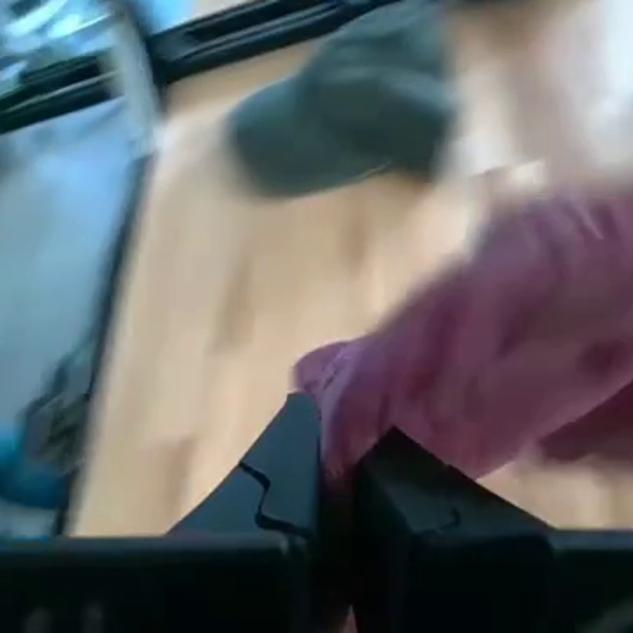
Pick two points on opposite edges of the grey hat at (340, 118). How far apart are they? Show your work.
Actual size ~ 12.2 cm
Edges: (330, 38), (348, 181)
Size in the image = sqrt((348 - 330)**2 + (181 - 38)**2) = 144 px
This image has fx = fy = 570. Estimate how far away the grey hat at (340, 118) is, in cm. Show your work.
Depth = focal length * actual size / size in the image = 570 * 12.2 / 144 = 48.3 cm
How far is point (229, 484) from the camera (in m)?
0.069
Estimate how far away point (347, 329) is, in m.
0.425
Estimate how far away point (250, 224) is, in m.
0.508
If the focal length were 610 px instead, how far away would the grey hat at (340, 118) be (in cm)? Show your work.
Depth = focal length * actual size / size in the image = 610 * 12.2 / 144 = 51.7 cm
